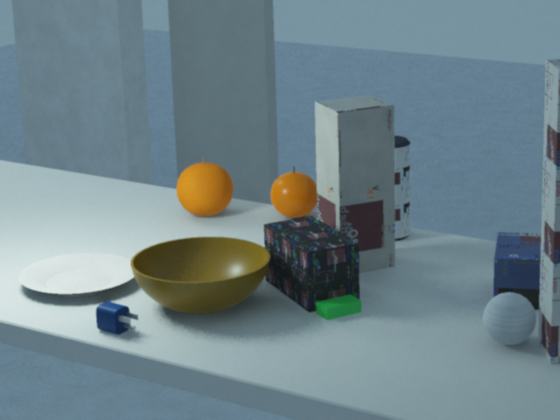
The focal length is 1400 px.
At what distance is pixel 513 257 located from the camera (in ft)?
5.257

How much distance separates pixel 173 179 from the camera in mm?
4742

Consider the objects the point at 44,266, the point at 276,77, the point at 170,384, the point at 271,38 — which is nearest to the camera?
the point at 170,384

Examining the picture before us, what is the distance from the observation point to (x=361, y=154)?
1.706 m

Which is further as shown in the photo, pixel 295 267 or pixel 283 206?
pixel 283 206

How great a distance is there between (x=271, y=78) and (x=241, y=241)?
2592 mm

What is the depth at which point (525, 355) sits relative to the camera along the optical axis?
1488 mm

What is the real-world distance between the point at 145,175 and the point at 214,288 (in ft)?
7.767

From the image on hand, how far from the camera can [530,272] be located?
1.600 meters

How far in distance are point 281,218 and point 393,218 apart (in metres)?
0.267

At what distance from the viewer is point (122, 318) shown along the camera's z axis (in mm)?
1569

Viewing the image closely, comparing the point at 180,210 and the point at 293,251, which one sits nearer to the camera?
the point at 293,251

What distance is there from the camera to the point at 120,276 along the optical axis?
1734mm

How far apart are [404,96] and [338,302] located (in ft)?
14.077

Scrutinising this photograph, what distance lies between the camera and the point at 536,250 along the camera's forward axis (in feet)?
5.325

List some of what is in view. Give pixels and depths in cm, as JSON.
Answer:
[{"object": "block", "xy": [338, 307], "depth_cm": 160.5}, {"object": "box", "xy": [358, 174], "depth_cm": 171.2}]

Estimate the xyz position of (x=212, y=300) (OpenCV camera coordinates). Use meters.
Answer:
(-0.077, 0.103, 1.589)

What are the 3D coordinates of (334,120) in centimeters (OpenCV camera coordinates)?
(6.6, -10.8, 168.9)
